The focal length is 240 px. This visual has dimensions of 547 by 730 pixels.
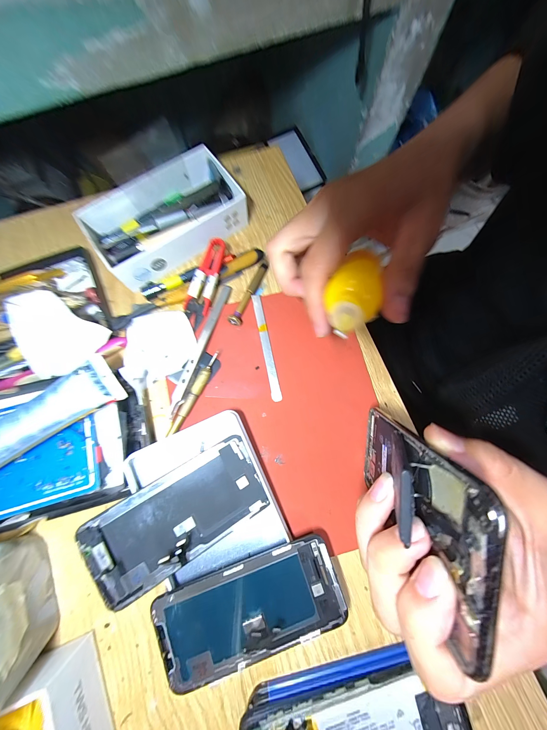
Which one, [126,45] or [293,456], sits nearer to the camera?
[293,456]

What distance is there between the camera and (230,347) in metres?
0.244

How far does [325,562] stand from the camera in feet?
0.622

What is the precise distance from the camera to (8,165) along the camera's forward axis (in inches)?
18.47

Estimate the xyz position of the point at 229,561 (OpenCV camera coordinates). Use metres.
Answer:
(-0.036, 0.164, 0.201)

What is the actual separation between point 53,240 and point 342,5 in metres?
0.469

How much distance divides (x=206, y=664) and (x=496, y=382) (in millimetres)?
328

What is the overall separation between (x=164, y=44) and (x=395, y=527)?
1.761 ft

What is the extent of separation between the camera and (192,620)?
0.598 feet

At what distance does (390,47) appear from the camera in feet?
1.245

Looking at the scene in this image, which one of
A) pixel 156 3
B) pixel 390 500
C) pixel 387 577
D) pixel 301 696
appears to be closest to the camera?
pixel 387 577

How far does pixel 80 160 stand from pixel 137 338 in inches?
34.65

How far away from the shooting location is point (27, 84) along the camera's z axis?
11.10 inches

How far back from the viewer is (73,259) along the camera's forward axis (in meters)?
0.263

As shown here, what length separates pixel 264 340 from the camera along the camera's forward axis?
0.804 feet

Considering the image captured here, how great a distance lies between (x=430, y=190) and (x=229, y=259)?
18.8 centimetres

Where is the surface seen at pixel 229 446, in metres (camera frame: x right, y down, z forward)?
(-0.038, 0.071, 0.210)

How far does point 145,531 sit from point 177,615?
0.065 meters

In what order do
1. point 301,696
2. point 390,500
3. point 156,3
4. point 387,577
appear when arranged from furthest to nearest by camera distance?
point 156,3, point 301,696, point 390,500, point 387,577

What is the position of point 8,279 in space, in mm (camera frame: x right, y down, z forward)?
(-279, -90, 254)

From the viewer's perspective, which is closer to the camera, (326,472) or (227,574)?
(227,574)

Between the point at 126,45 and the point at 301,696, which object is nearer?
the point at 301,696

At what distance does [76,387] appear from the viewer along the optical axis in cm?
19.6
